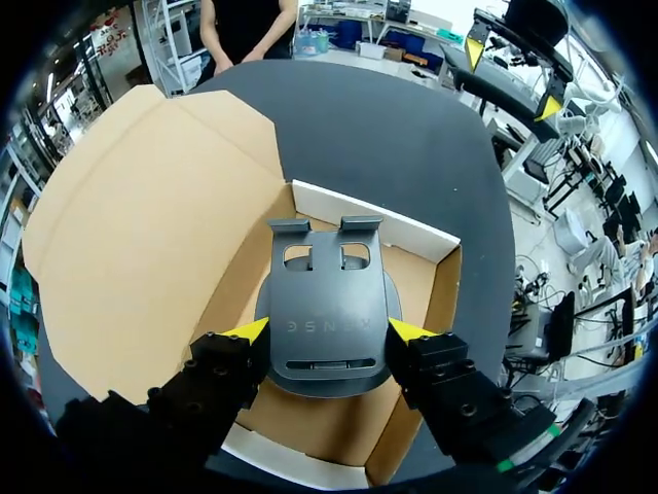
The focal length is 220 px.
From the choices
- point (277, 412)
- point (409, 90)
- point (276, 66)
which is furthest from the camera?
point (276, 66)

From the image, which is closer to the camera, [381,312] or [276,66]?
[381,312]

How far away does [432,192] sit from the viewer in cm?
21.4

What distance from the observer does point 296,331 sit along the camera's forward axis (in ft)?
0.292

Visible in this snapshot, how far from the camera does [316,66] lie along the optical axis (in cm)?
39.2

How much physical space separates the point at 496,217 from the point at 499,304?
108 millimetres

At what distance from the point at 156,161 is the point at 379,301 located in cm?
16.4

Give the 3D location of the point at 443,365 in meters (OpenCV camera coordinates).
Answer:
(0.040, 0.044, 0.060)

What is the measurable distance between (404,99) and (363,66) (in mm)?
3045

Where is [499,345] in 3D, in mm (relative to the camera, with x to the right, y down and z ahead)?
(158, 97, 141)

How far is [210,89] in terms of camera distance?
0.347 m

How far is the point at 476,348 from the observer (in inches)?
5.56

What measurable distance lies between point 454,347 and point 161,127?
0.711 ft

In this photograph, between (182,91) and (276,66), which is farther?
(182,91)

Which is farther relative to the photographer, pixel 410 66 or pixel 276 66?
pixel 410 66

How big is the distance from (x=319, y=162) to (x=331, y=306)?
176 mm

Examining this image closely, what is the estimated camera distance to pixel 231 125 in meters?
0.139

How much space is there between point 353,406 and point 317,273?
10.7 cm

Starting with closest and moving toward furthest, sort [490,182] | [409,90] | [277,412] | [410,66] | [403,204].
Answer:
[277,412], [403,204], [490,182], [409,90], [410,66]

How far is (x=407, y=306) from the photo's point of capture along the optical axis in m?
0.157

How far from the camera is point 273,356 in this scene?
86 mm

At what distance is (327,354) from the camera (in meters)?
0.086

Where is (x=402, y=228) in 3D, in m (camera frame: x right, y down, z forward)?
(0.053, -0.009, 0.155)
